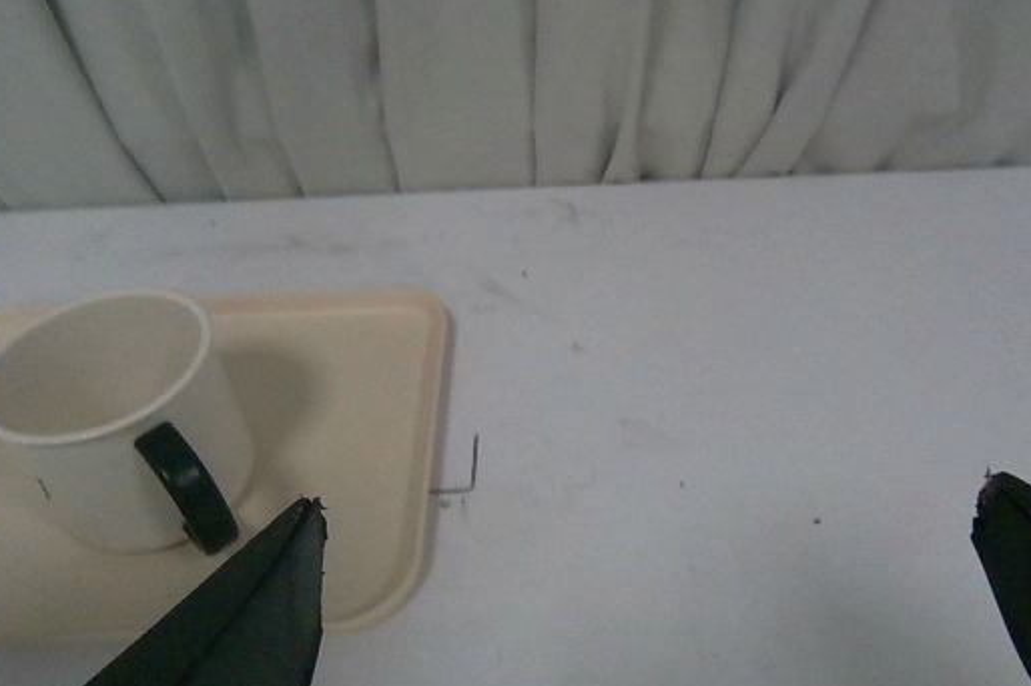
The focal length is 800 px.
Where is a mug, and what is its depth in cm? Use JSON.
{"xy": [117, 484], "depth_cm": 32.0}
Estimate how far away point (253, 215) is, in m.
0.577
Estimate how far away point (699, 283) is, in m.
0.508
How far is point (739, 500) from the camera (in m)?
0.384
